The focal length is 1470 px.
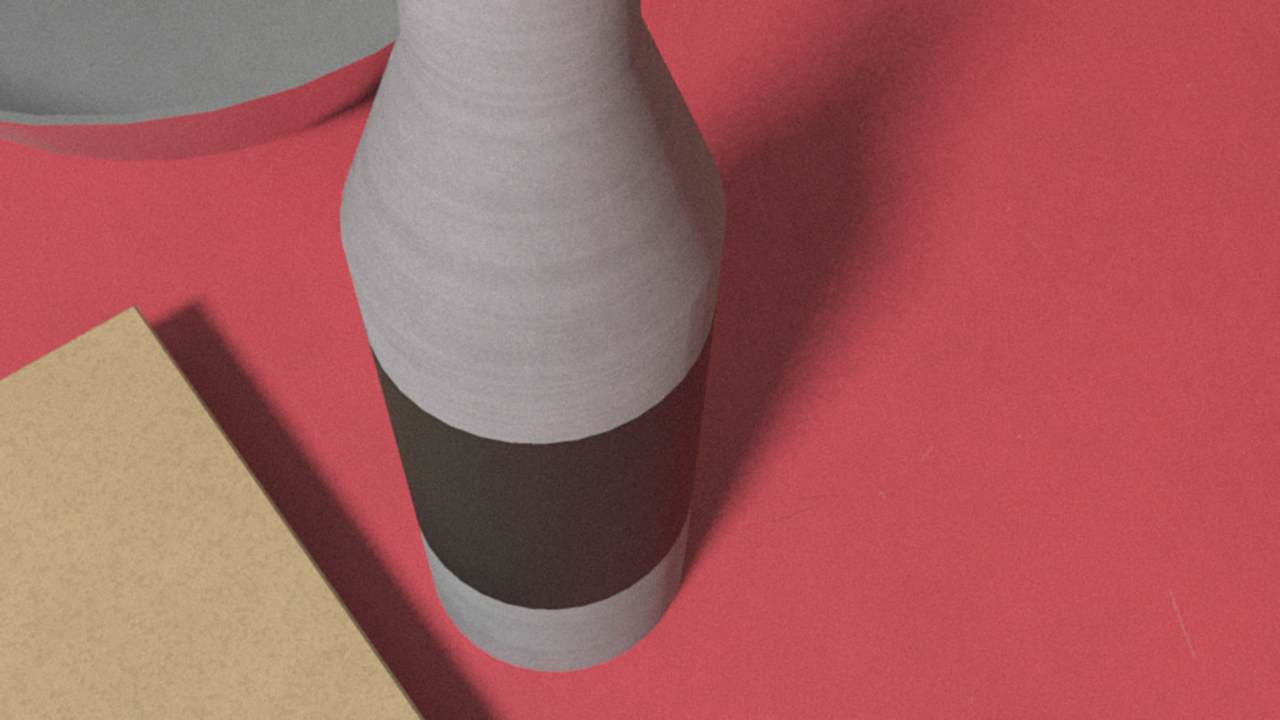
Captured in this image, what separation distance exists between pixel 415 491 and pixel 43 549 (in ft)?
0.325

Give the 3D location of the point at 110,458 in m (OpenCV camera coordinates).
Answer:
(-0.120, 0.022, 0.335)

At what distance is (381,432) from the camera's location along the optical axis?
0.364m

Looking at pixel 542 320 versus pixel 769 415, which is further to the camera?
pixel 769 415

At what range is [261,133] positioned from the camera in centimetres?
39.6

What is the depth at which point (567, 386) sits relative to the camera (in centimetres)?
22.0

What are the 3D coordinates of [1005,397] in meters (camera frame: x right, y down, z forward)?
(0.092, 0.009, 0.373)

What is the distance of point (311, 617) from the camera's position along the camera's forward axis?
12.48 inches

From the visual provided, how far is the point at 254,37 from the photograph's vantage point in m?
0.422

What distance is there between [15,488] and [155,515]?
33 mm

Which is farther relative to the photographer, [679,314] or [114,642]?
[114,642]

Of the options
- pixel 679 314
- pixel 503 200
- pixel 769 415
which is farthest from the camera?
pixel 769 415

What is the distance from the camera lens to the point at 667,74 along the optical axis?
0.208 metres

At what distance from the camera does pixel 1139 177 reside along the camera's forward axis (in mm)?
408

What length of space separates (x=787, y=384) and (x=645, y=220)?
6.81 inches

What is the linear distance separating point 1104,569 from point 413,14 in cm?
23.7

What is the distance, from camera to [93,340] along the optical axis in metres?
0.350

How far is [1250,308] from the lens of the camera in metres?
0.388

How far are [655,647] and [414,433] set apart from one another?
0.363 ft

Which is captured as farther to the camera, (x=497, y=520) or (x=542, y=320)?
(x=497, y=520)

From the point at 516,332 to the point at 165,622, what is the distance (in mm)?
148

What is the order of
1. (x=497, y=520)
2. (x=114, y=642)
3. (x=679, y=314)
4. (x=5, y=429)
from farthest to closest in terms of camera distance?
(x=5, y=429), (x=114, y=642), (x=497, y=520), (x=679, y=314)

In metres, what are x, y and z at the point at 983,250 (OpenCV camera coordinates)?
(0.092, -0.029, 0.395)
